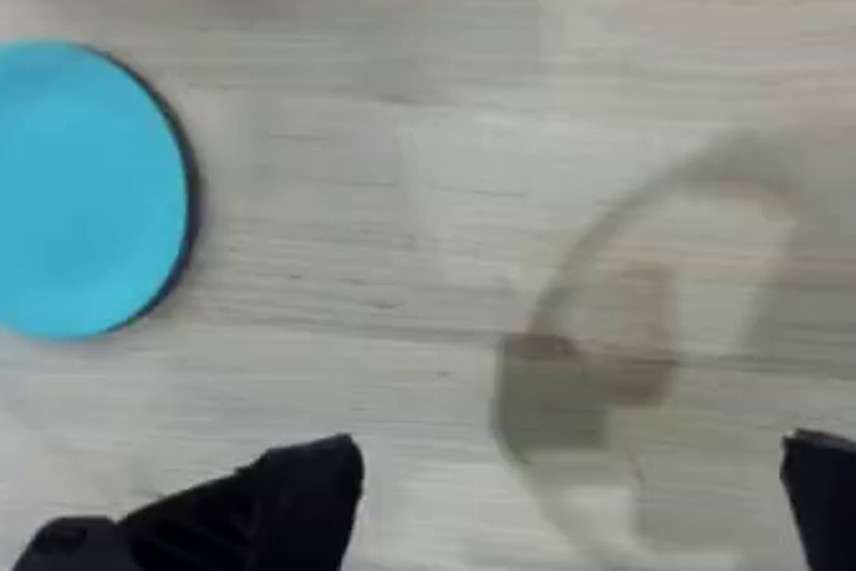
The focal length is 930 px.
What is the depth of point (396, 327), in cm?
36.8
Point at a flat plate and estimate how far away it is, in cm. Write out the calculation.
Pixel: (52, 189)
Endpoints: (54, 42), (54, 337)
Apparent size = 337 - 42 = 295 px
Actual size ≈ 11.5 cm
Depth = focal length · actual size / apparent size = 930 · 11.5 / 295 = 36.3 cm
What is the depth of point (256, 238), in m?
0.369
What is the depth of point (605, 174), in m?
0.350
